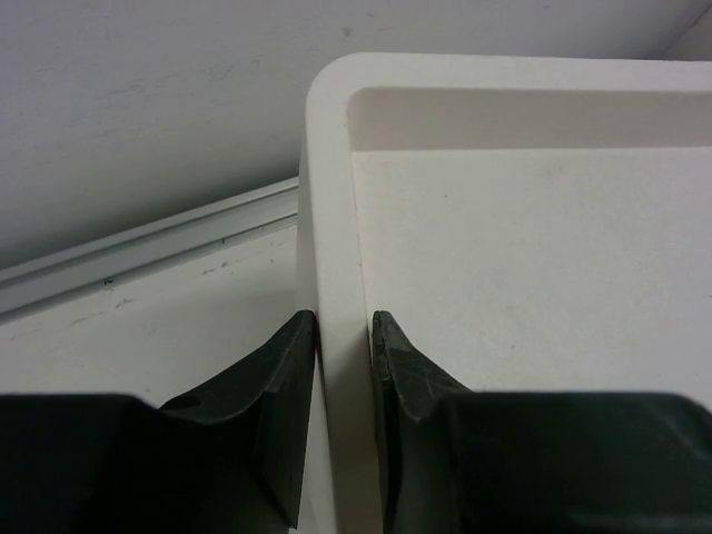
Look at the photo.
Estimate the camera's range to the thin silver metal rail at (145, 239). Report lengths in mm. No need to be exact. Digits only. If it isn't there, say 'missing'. 410
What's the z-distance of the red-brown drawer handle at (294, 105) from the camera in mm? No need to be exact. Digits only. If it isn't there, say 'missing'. missing
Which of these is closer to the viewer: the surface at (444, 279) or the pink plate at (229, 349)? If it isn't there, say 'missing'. missing
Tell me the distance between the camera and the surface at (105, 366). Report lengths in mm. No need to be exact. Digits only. 355
